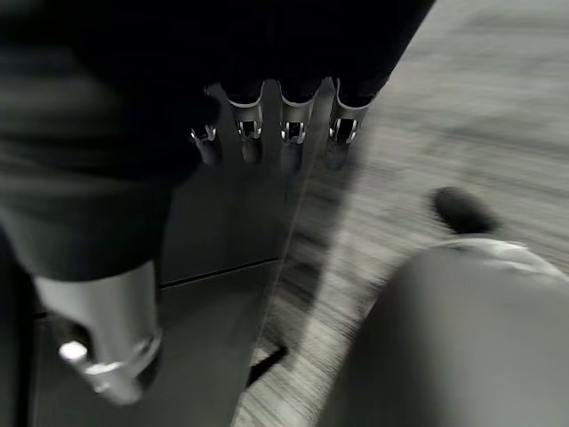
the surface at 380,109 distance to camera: 60 cm
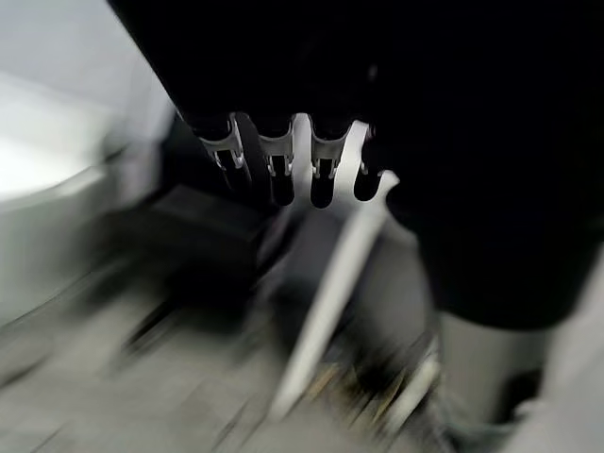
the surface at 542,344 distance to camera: 12 cm
